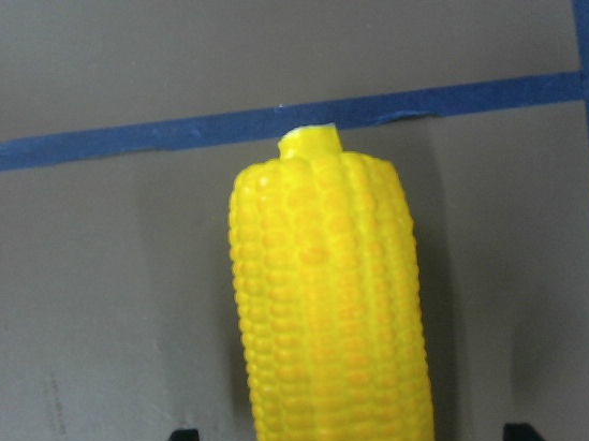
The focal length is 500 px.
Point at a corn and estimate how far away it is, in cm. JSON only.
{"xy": [324, 247], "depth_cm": 11.6}
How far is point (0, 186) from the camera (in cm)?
15.7
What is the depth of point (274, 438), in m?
0.125
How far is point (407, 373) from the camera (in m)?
0.124
